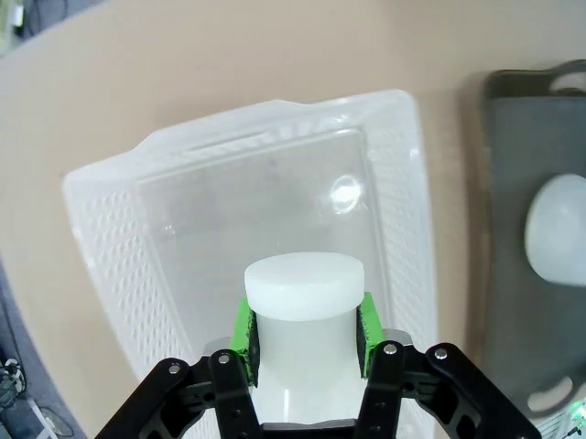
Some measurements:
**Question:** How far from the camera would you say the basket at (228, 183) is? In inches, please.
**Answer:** Approximately 9.5 in.

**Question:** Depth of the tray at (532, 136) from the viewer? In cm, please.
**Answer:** I'd estimate 23.1 cm.

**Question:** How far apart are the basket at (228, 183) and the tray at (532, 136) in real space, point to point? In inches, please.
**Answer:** Just about 10.3 in.

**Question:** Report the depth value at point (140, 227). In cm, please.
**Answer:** 24.6 cm or so.

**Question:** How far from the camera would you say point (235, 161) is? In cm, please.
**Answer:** 23.8 cm or so.

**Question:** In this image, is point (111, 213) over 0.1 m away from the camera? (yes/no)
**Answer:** yes

